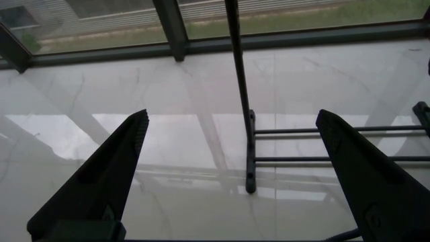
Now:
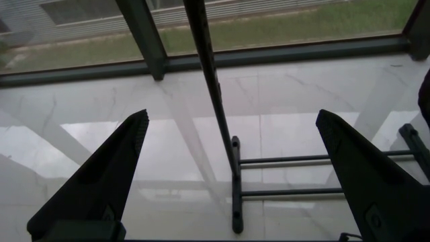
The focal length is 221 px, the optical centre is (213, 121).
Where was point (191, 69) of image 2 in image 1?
[212, 52]
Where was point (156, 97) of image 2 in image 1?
[177, 76]
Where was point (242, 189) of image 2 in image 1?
[256, 155]
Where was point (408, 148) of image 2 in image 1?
[420, 124]
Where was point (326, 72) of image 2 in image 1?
[342, 56]
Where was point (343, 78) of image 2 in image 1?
[359, 61]
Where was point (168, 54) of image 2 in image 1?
[189, 38]
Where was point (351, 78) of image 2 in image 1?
[367, 61]
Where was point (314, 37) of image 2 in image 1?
[332, 22]
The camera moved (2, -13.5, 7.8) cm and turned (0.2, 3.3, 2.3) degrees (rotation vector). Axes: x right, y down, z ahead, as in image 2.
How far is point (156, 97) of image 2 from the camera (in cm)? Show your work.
Same point in image 1: (177, 76)
Lens distortion: small
With the camera's turn undone = (177, 76) rotated by (-0.2, -3.3, -2.3) degrees = (162, 78)
Disparity in y = 78 − 97 = -19 px
Pixels from centre = 78 − 121 = -43 px
Depth = (focal length × move down − pixels from centre × move ahead) / disparity = (221 × (-13.5) − (-43) × 7.8) / (-19) = (-2983.5 − (-335.4)) / (-19) = -2648.1 / (-19) = 139.4 cm
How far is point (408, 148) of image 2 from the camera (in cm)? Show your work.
Same point in image 1: (420, 124)
Lens distortion: small
With the camera's turn undone = (420, 124) rotated by (-0.2, -3.3, -2.3) degrees = (397, 117)
Disparity in y = 117 − 148 = -31 px
Pixels from centre = 117 − 121 = -4 px
Depth = (focal length × move down − pixels from centre × move ahead) / disparity = (221 × (-13.5) − (-4) × 7.8) / (-31) = (-2983.5 − (-31.2)) / (-31) = -2952.3 / (-31) = 95.2 cm
